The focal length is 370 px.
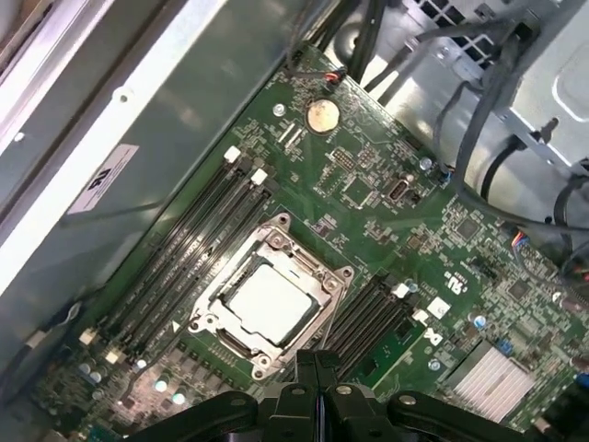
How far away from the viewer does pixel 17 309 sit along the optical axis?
0.491ft

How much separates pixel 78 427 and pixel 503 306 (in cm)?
31.1

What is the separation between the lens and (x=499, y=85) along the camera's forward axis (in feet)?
0.536

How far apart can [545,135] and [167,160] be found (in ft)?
0.566

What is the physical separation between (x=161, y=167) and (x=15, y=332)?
10.2cm

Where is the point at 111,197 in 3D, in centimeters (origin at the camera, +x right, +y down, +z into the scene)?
(-7.3, -1.2, 14.5)

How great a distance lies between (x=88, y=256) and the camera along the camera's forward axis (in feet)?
0.590

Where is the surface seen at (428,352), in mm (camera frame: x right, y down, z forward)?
(97, 90, 259)

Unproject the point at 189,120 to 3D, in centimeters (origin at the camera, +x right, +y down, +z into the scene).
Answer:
(-4.6, -4.7, 16.0)

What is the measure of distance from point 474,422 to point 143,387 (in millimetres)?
230

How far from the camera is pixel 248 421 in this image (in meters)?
0.100

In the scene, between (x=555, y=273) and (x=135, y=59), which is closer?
(x=135, y=59)

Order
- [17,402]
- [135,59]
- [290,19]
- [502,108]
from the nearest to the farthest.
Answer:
[135,59]
[502,108]
[290,19]
[17,402]

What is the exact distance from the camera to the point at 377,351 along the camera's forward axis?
252 millimetres

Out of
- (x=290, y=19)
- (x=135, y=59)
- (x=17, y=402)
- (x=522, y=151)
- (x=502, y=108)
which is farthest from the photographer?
(x=522, y=151)

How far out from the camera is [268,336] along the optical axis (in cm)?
24.6

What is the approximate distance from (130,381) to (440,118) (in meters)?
0.282

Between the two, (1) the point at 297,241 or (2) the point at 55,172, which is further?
(1) the point at 297,241

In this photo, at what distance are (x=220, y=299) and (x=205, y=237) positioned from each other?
0.043 meters

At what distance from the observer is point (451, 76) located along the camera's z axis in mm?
247

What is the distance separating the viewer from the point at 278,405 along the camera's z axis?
101mm

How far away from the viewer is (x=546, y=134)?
0.158 metres

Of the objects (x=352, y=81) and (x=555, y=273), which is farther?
(x=555, y=273)
